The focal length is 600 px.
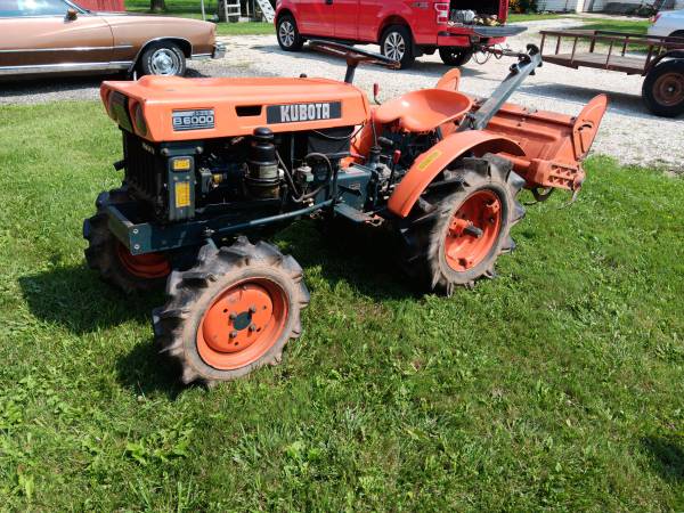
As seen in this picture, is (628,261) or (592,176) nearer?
(628,261)

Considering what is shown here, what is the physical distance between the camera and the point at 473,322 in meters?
3.73

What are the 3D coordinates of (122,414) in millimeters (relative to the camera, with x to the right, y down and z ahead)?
(-1045, 752, 2850)

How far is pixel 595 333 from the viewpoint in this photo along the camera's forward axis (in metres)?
3.70

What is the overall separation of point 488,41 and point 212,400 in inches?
424

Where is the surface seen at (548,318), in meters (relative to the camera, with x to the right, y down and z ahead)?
(1.32, 0.39, 3.80)

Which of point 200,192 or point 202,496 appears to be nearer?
point 202,496

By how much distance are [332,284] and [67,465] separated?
196 centimetres

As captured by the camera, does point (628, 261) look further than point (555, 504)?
Yes

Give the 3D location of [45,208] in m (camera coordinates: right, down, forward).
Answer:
(-2.48, -0.40, 4.99)

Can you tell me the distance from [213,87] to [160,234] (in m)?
0.81

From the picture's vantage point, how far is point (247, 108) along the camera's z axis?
10.1ft

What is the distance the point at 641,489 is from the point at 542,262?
2128mm

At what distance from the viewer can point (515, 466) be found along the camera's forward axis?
268 cm

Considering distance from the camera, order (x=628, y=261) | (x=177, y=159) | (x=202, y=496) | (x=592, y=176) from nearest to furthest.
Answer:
(x=202, y=496), (x=177, y=159), (x=628, y=261), (x=592, y=176)

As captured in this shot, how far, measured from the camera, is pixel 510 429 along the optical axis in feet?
9.53

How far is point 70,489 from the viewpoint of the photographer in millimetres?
2447

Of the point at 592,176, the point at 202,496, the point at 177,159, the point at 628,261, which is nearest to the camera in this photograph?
the point at 202,496

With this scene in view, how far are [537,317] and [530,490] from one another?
146 cm

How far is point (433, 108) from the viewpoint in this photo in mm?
4395

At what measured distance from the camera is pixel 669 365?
3.46 meters

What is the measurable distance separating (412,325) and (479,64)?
10.9 metres

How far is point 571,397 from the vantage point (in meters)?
3.17
